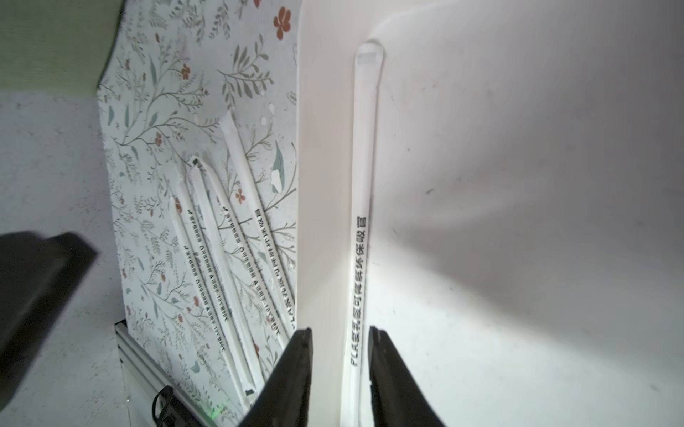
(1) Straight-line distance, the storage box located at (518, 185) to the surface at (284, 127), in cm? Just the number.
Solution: 14.5
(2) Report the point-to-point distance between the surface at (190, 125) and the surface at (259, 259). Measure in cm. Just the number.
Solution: 14.6
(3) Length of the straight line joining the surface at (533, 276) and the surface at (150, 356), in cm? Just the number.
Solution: 53.4
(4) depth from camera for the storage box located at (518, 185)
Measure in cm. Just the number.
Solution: 10.1
